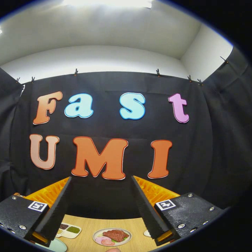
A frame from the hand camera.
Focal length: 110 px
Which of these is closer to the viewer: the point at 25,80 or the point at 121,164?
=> The point at 121,164
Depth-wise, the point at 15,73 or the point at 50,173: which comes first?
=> The point at 50,173
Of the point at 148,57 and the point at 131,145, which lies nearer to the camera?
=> The point at 131,145
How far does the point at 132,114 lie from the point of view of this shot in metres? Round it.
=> 0.79m
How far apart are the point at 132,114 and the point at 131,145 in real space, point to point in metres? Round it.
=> 0.25m
